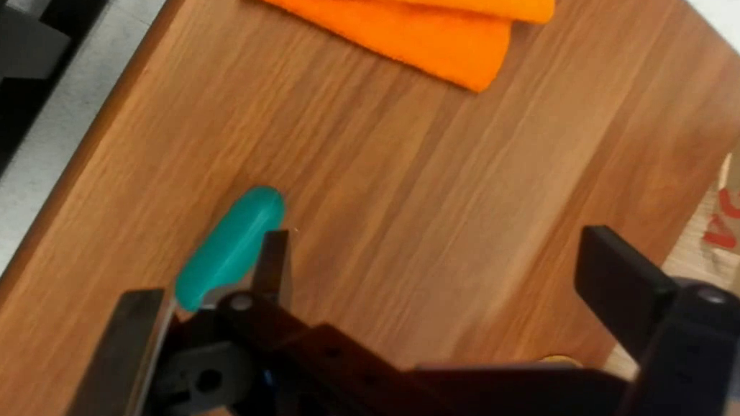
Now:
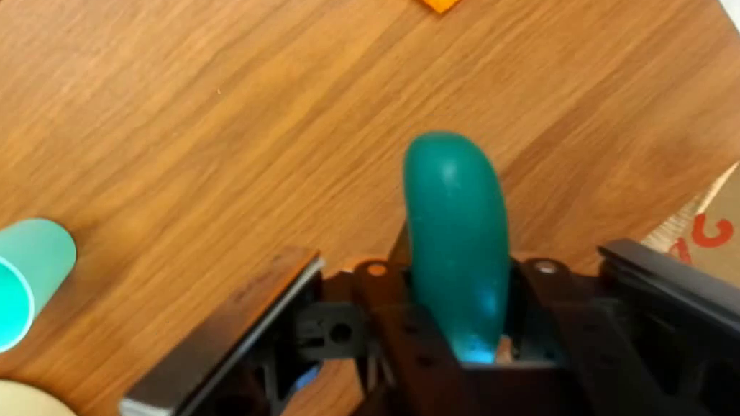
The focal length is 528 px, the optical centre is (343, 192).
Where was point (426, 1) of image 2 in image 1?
[465, 86]
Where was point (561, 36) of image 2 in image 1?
[580, 77]
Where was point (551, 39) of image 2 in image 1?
[573, 82]
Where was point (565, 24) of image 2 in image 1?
[581, 66]
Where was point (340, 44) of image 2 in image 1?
[396, 147]
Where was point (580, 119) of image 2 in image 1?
[612, 143]
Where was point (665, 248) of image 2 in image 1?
[703, 227]
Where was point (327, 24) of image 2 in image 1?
[380, 133]
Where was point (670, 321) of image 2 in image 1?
on the gripper
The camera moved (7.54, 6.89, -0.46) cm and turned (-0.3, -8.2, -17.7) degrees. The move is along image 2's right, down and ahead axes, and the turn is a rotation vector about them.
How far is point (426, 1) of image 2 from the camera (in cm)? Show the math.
Same point in image 1: (465, 86)
Lens distortion: small
Corrected for the turn = (465, 86) rotated by (0.3, 8.2, 17.7) degrees = (576, 134)
Parallax in x = 576 - 426 = 150 px
Pixels from centre = 576 - 343 = 233 px
Depth = (focal length * move right - pixels from centre * move ahead) / parallax = (528 * 7.54 - 233 * (-0.46)) / 150 = (3981.12 - (-107.18)) / 150 = 4088.3 / 150 = 27.3 cm
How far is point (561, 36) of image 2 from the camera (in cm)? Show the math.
Same point in image 1: (580, 77)
Lens distortion: small
Corrected for the turn = (580, 77) rotated by (0.3, 8.2, 17.7) degrees = (704, 161)
Parallax in x = 704 - 561 = 143 px
Pixels from centre = 704 - 343 = 361 px
Depth = (focal length * move right - pixels from centre * move ahead) / parallax = (528 * 7.54 - 361 * (-0.46)) / 143 = (3981.12 - (-166.06)) / 143 = 4147.18 / 143 = 29.0 cm
